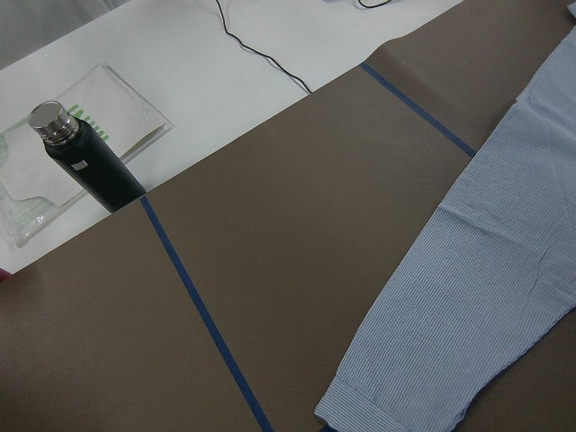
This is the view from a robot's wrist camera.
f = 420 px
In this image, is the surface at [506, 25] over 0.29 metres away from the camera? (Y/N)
Y.
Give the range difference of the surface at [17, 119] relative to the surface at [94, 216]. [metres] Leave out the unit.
0.183
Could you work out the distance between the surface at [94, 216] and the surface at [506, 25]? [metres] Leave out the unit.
0.751
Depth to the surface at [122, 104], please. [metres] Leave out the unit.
0.876
